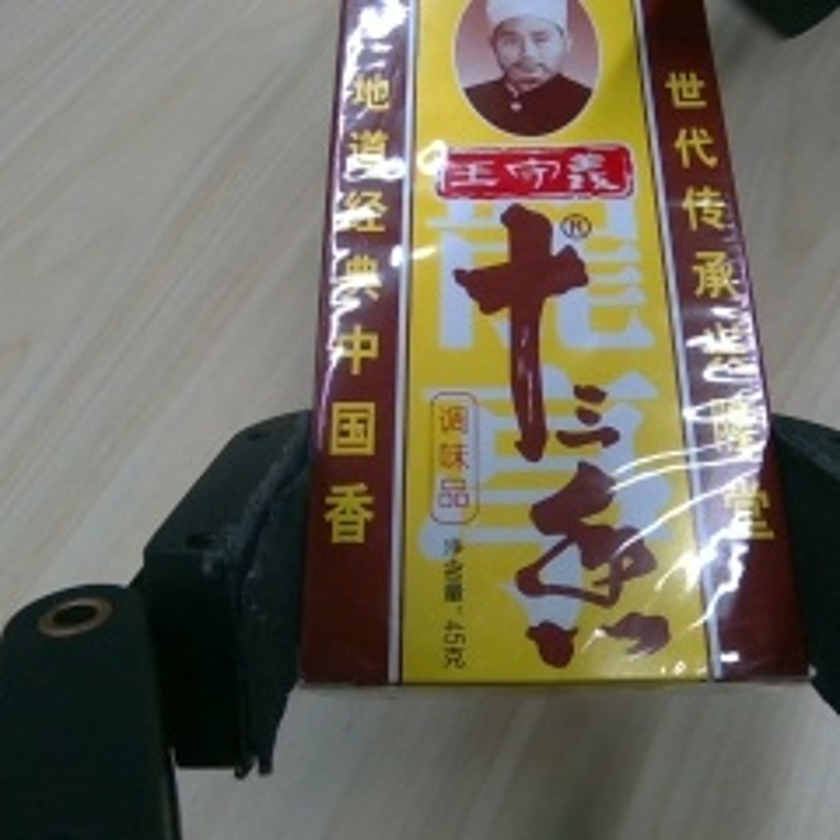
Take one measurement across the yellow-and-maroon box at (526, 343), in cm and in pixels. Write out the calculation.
Actual size ≈ 5.1 cm
Opposite edges: (320, 343), (757, 343)
Apparent size = 757 - 320 = 437 px
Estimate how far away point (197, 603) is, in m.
0.065
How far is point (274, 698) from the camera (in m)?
0.074
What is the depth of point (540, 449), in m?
0.083
